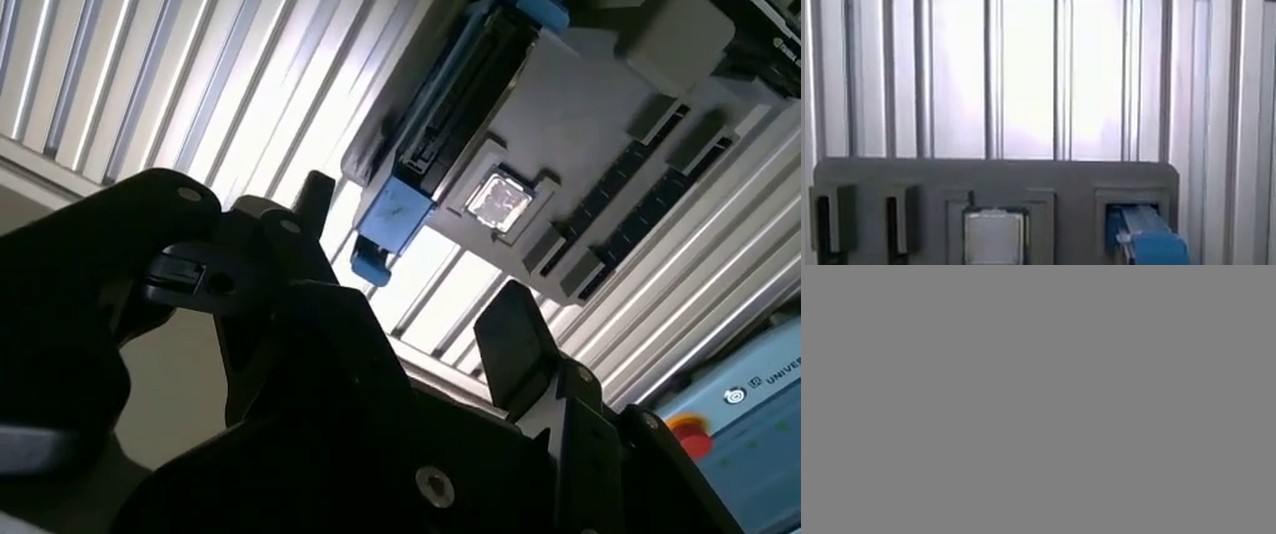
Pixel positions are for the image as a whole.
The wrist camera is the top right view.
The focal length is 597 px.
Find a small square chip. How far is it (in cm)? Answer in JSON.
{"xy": [994, 240], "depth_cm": 32.7}
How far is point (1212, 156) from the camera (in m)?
0.345
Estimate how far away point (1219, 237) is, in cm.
35.0
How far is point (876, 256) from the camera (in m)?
0.331
